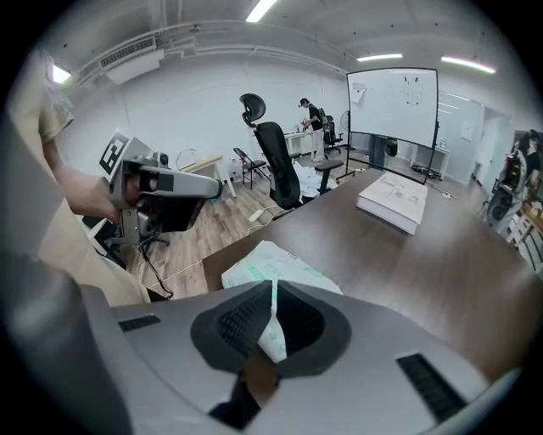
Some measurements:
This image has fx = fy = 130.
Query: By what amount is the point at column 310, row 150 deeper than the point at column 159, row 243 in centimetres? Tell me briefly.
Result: 219 centimeters farther.
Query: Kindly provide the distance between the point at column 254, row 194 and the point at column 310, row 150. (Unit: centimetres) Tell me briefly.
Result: I'd say 274 centimeters.
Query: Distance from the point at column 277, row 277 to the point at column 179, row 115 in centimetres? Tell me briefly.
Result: My estimate is 323 centimeters.
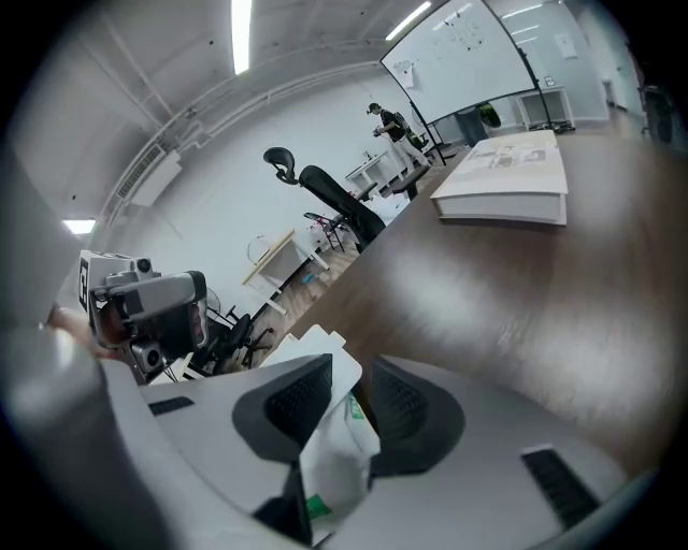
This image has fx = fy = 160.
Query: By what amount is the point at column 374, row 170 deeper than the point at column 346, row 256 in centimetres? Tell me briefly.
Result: 89 centimeters farther.
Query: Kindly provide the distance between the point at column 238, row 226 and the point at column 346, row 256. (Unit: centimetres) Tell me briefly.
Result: I'd say 200 centimeters.
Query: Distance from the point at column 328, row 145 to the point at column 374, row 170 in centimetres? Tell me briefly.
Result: My estimate is 112 centimeters.
